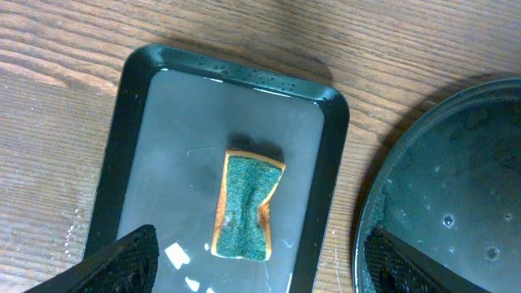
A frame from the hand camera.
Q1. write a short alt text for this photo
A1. top-down view of a small green piece with tan edges lying in a dark rectangular tray on a wooden table, with a round dark object at the right and black gripper fingers at the bottom.

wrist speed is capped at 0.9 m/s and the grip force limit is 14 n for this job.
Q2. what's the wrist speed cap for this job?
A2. the wrist speed is capped at 0.9 m/s.

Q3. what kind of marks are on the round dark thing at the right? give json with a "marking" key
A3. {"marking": "small pale spots that look like droplets"}

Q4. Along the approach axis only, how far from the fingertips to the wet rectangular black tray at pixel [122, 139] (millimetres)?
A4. About 132 millimetres

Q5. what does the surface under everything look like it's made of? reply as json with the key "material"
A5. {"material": "wood"}

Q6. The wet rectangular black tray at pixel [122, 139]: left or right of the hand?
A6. Left

